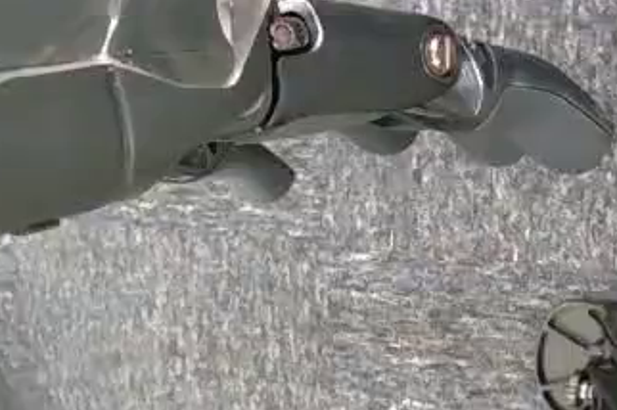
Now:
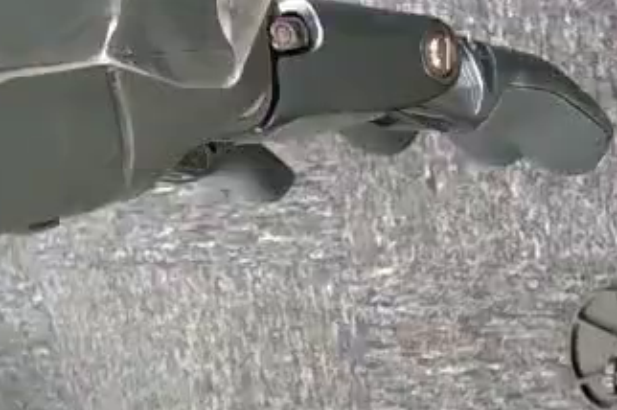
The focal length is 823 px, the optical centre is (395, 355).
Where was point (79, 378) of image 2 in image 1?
[42, 326]
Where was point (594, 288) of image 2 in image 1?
[567, 298]
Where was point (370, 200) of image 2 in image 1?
[355, 184]
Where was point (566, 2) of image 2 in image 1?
[570, 12]
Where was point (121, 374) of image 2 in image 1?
[85, 327]
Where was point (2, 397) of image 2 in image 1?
out of view
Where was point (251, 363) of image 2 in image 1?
[219, 331]
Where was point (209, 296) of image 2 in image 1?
[183, 259]
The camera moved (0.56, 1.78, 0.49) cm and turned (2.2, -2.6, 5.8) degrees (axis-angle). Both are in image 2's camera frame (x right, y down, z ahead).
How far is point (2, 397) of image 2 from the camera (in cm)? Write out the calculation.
Same point in image 1: out of view, so can't triangulate
Depth by eye ≈ 114.5 cm
